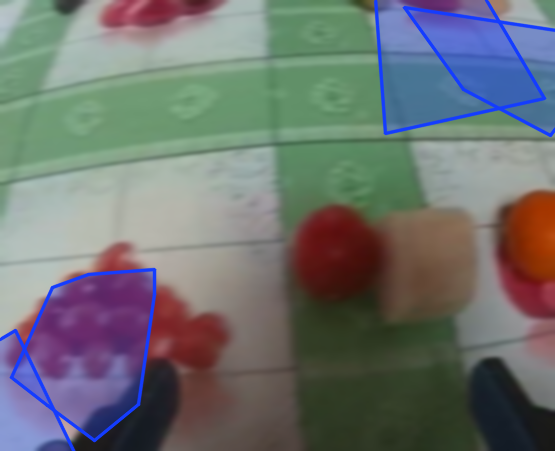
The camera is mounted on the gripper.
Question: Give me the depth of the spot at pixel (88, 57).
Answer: Its depth is about 23.2 cm.

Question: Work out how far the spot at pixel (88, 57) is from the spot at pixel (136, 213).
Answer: It comes to 12.3 cm.

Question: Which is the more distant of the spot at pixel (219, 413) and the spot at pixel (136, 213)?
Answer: It's the spot at pixel (136, 213).

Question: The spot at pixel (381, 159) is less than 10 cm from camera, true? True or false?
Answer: false

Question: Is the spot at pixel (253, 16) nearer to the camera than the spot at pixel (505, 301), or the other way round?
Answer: Pretty sure it's the spot at pixel (505, 301).

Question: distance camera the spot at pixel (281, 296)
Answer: Maybe 15.6 cm.

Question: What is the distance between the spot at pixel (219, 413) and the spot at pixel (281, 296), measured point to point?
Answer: Around 4.7 cm.

